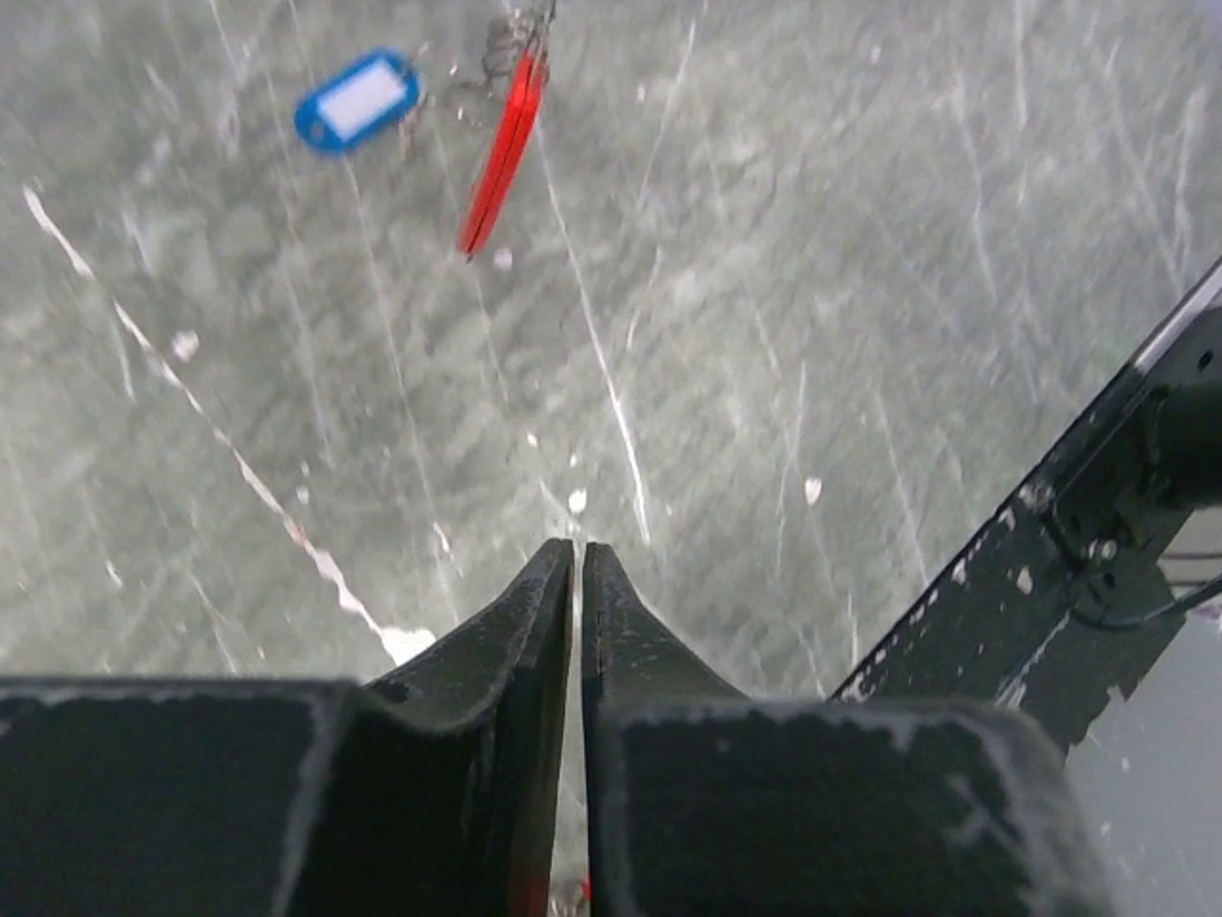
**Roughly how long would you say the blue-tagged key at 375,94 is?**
5 cm

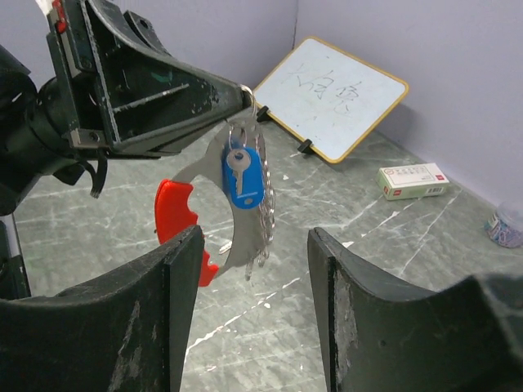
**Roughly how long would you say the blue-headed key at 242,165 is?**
4 cm

